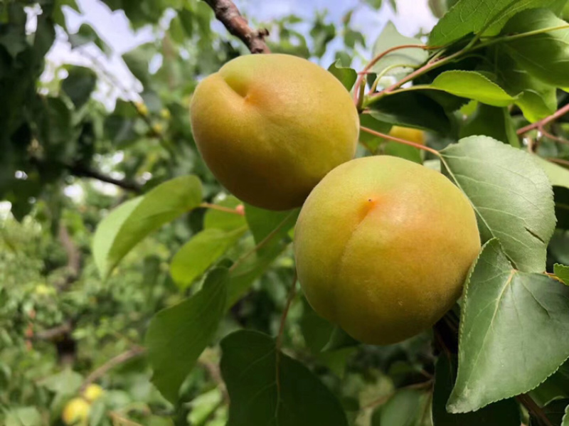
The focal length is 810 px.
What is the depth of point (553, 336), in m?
0.211
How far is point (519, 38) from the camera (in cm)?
25.7
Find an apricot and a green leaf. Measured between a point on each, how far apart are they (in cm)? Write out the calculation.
Apricot: pixel (384, 248), depth ≈ 21.2 cm
Green leaf: pixel (185, 333), depth ≈ 28.1 cm
Gap across the image ≈ 6.8 cm
Depth gap = 28.1 - 21.2 = 6.9 cm
Total distance = sqrt(gap across the image^2 + depth gap^2) = sqrt(6.8^2 + 6.9^2) = 9.7 cm
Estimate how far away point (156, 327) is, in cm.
28.0
